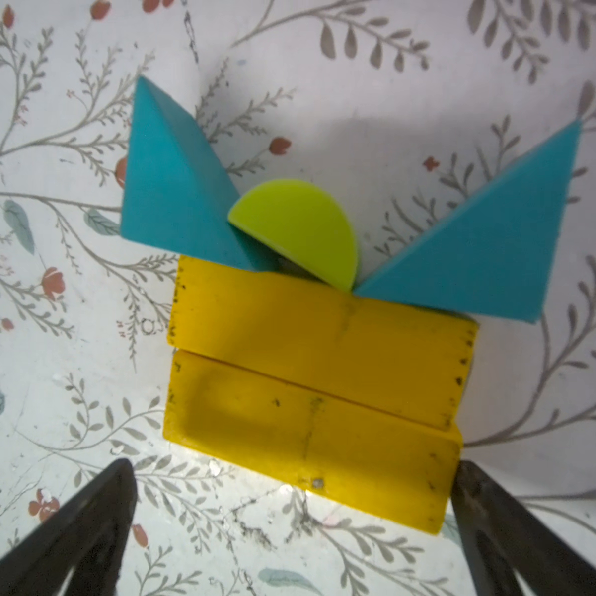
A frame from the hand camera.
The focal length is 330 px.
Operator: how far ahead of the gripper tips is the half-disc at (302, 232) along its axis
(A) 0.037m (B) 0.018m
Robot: B
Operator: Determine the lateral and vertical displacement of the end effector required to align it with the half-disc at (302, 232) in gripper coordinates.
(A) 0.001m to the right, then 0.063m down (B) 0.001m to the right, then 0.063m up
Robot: B
